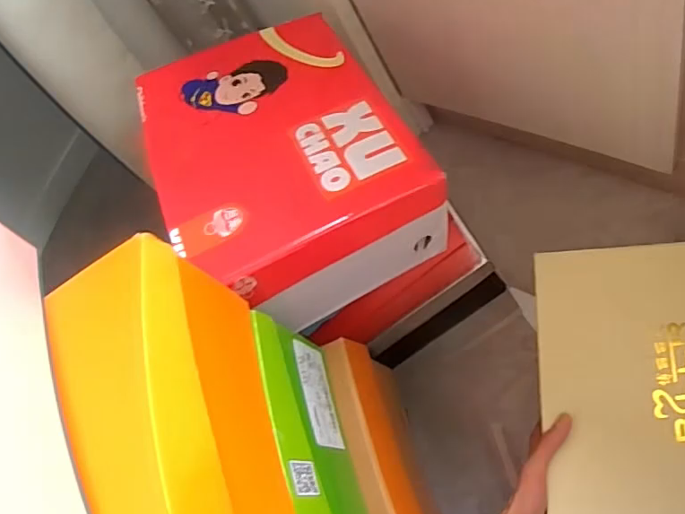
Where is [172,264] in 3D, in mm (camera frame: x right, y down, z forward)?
(-105, 6, 324)

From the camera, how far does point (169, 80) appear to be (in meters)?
0.551

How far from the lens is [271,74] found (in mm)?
544

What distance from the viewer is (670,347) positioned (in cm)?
45.3

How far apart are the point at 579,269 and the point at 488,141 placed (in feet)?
1.050

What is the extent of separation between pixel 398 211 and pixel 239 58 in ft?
0.880

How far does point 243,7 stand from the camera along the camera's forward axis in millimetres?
749

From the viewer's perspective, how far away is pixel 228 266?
422 mm

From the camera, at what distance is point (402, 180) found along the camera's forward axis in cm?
44.1

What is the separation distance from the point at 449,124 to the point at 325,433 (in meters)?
0.558

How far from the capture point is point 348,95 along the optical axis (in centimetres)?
51.1

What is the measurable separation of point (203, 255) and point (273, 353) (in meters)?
0.094

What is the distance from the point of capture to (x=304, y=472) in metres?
0.368

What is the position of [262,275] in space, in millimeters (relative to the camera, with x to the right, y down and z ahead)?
(-63, 14, 427)

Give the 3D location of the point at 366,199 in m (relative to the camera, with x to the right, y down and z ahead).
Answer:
(0.019, -0.044, 0.436)

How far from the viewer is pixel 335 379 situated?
487mm
